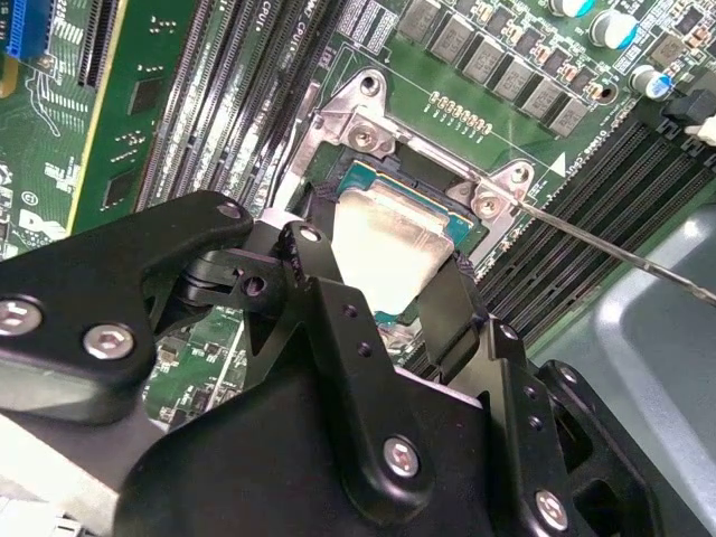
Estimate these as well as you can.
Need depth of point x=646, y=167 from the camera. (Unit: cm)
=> It's about 13.9 cm away.
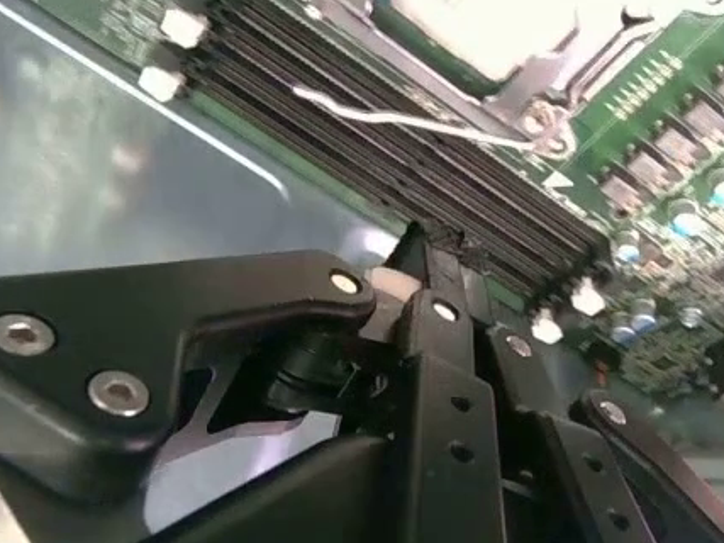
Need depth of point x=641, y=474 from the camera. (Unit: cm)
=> It's about 10.3 cm away.
